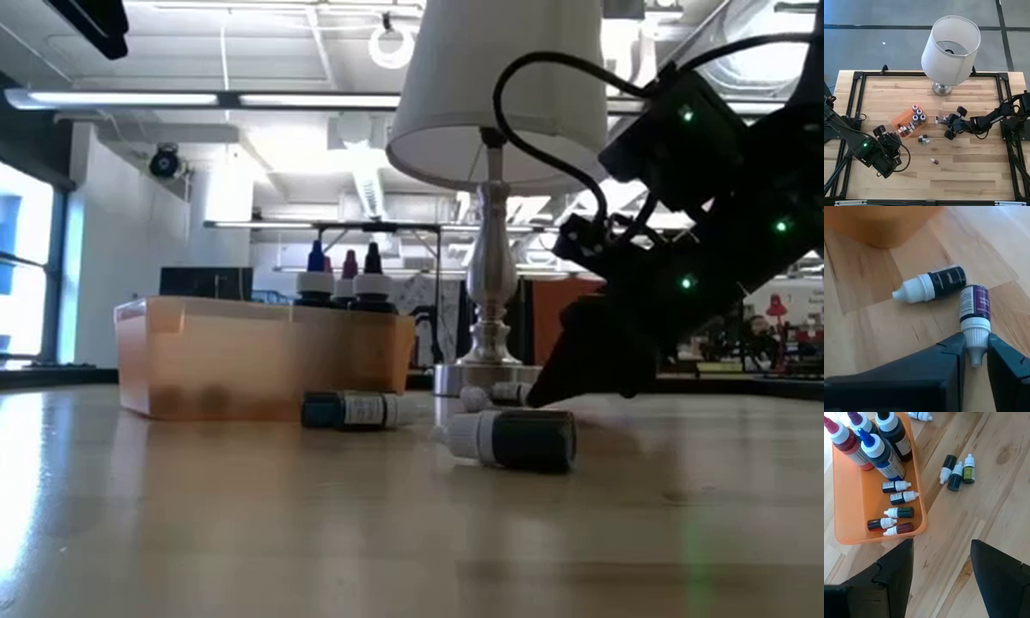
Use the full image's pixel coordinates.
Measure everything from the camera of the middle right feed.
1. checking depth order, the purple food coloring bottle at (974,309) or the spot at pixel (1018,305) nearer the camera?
The purple food coloring bottle at (974,309).
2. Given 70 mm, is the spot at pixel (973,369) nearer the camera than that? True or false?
False.
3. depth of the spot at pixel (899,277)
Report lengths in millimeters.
144 mm.
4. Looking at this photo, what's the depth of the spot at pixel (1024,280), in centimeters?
14.3 cm.
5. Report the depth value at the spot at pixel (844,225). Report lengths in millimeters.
159 mm.
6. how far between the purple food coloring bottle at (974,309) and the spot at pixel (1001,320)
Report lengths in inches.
1.2 in.
